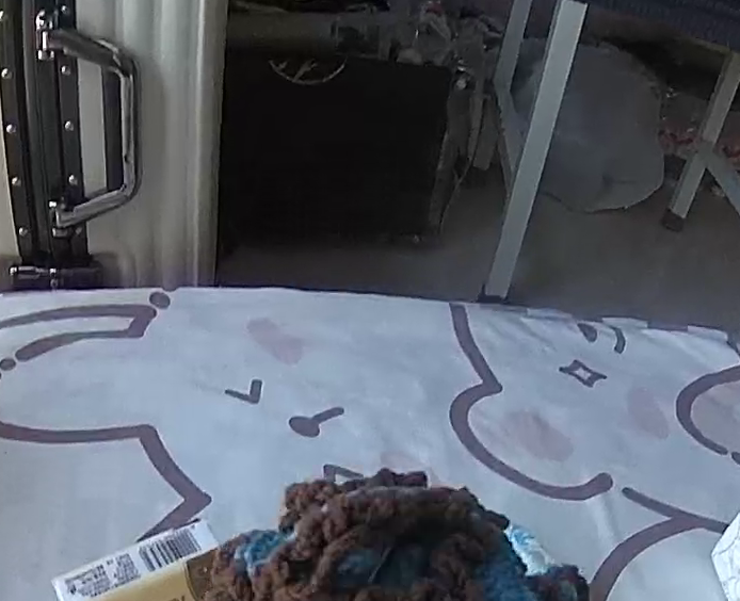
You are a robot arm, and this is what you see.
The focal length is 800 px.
Input: What's the range from the camera to the bed at (365, 371)?
Output: ~0.522 m.
Input: Does the gap between the lens and the spot at pixel (95, 460) exceed 0.6 m? (Y/N)
Output: N.
Input: Give me the depth of the spot at pixel (89, 211).
Output: ~0.543 m.
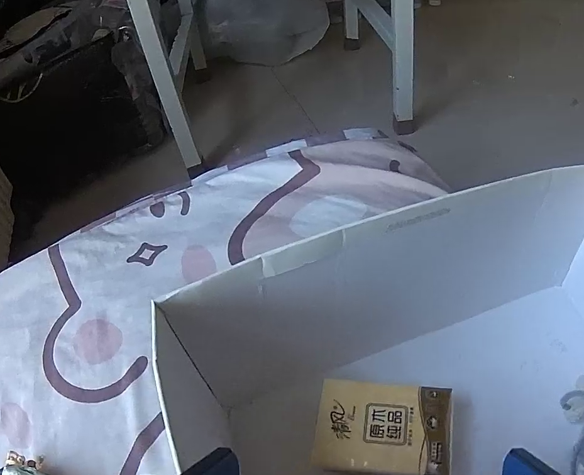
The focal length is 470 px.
Input: What's the range from the camera to the yellow tissue pack at (383, 430)?
Output: ~0.226 m.
Input: Does the gap between the lens and the plastic bag at (264, 7) exceed 0.4 m? (Y/N)
Output: Y.
Input: Give me the depth of the spot at pixel (454, 431).
Output: ~0.245 m.
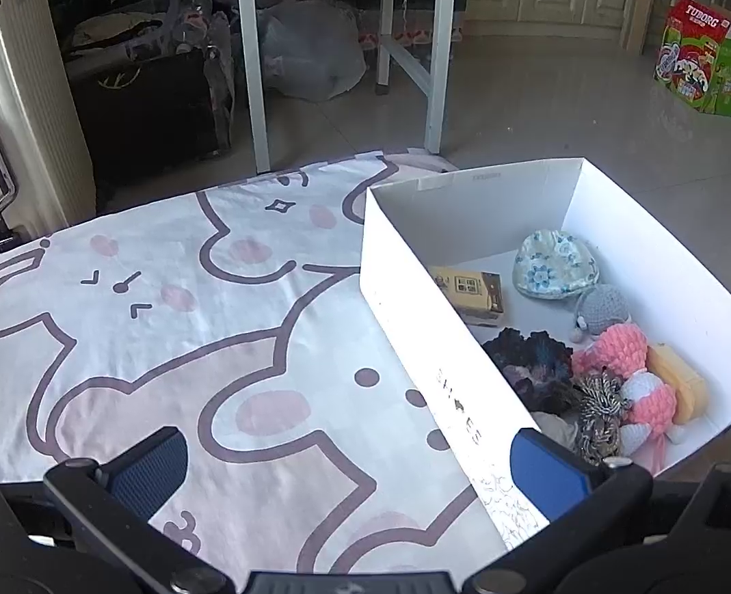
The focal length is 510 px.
Input: What's the range from the camera to the box wall at (431, 363)?
Output: ~0.386 m.
Input: Does the gap between the lens and the cartoon-print cloth at (145, 334) exceed 1 m? (Y/N)
Output: N.
Input: Give me the depth of the spot at pixel (642, 259).
Output: ~0.466 m.
